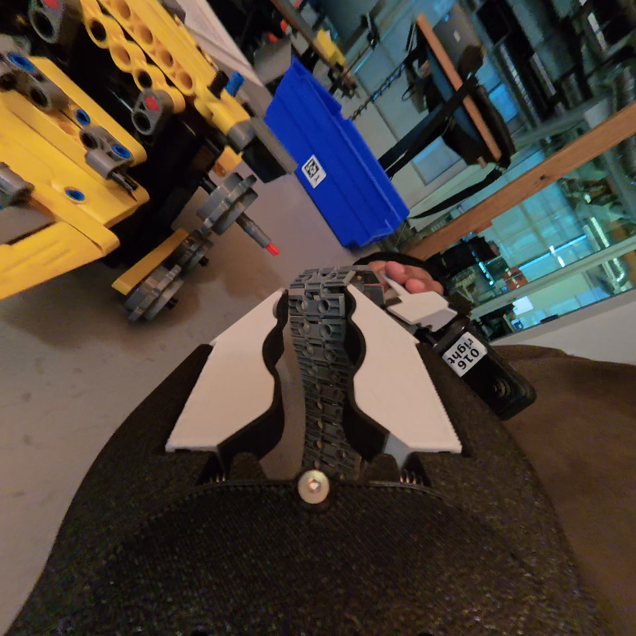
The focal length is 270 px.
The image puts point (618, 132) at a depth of 190.9 centimeters.
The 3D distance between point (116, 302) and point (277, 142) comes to 12.9 centimeters.
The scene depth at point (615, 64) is 270.8 centimeters.
